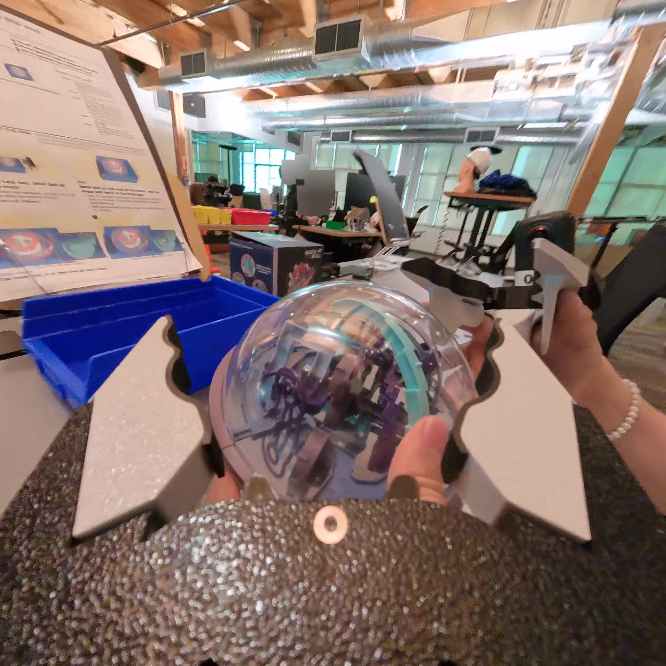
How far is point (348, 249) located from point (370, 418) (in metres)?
4.110

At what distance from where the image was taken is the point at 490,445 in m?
0.068

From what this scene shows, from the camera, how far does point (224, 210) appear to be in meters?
2.066

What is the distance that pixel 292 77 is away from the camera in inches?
156.85

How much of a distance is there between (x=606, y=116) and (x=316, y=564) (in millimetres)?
4418

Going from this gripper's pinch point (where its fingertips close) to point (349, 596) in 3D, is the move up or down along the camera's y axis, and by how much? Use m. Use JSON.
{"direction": "down", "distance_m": 0.054}

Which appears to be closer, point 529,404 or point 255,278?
point 529,404

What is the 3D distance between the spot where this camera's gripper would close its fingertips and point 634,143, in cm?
787.1

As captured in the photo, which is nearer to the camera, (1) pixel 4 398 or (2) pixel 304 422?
(2) pixel 304 422

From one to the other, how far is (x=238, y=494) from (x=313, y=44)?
196.21 inches

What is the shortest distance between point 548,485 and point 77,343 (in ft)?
1.830

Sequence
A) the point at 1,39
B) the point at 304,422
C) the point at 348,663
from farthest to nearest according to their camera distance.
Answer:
the point at 1,39
the point at 304,422
the point at 348,663

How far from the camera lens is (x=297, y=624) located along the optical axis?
4.0cm

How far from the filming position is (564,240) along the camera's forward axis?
25.0cm

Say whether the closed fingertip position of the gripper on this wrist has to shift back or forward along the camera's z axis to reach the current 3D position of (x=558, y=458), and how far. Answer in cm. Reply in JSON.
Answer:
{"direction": "back", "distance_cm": 8.7}

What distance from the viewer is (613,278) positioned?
3.581 feet

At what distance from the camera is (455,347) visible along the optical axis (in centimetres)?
16.0

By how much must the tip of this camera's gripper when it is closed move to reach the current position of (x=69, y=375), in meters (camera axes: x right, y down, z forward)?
(-0.297, 0.062, 0.162)

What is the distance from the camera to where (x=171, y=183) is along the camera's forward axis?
56.1 cm

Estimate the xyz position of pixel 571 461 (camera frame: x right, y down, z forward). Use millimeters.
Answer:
(55, 30, 64)

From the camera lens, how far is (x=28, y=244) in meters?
0.389

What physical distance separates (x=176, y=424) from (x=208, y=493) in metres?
0.126

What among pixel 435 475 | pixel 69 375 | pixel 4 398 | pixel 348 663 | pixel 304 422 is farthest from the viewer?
pixel 4 398

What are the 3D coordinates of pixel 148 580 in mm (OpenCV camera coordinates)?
(-29, 38, 43)

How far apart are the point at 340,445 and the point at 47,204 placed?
22.10 inches

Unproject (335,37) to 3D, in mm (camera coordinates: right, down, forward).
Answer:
(34, -3407, 3223)

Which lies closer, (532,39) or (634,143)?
(532,39)
